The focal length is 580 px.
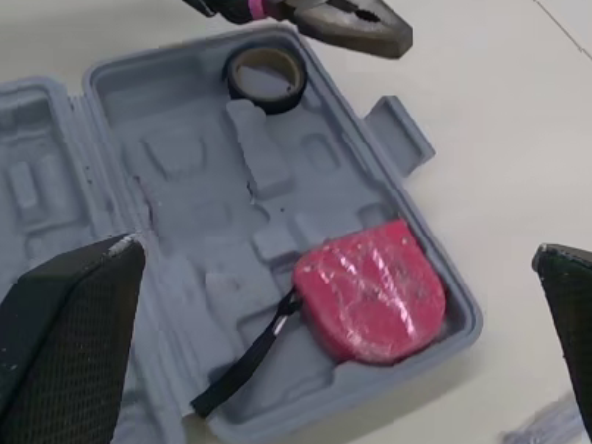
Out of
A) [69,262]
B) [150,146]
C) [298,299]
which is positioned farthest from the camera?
[150,146]

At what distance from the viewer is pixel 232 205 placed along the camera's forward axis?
0.871 ft

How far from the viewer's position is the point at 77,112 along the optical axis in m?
0.268

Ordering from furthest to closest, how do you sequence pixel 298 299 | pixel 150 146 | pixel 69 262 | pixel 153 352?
pixel 150 146 → pixel 298 299 → pixel 153 352 → pixel 69 262

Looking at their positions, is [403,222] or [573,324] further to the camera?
[403,222]

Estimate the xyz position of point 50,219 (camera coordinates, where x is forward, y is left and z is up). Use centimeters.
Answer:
(24.1, 10.3, 0.1)

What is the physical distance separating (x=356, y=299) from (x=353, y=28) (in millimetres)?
106

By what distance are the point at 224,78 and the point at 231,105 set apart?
0.028m

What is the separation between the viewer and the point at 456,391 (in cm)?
23.5

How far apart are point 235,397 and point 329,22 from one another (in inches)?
5.73

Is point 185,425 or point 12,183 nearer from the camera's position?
point 185,425

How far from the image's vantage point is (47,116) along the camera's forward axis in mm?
272

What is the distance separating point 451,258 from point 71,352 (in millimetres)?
224

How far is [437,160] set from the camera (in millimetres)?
299

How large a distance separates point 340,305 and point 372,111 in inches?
4.06

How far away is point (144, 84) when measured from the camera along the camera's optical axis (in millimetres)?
297

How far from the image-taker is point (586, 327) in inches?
3.37

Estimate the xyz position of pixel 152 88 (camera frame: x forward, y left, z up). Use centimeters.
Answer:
(29.7, 7.4, 6.8)

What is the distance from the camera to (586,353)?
0.281 ft

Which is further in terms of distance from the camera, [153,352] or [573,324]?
[153,352]

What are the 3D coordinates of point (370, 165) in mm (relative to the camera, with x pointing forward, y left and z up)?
(278, -36, 27)

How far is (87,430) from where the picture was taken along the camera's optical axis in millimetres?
75

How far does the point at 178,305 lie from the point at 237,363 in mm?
33
